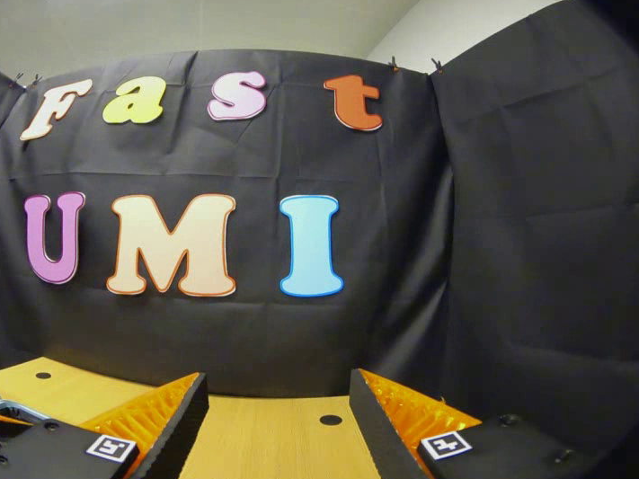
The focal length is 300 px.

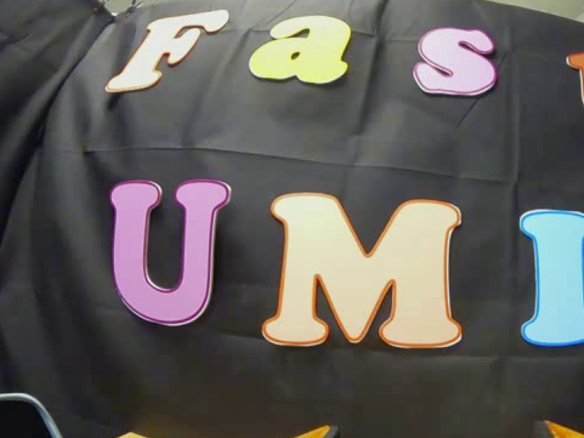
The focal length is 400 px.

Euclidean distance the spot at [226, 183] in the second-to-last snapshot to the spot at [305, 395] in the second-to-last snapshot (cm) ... 73
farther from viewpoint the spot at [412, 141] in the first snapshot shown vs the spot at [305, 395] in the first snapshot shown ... spot at [412, 141] in the first snapshot shown
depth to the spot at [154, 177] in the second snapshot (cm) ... 80
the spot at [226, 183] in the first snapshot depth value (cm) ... 77
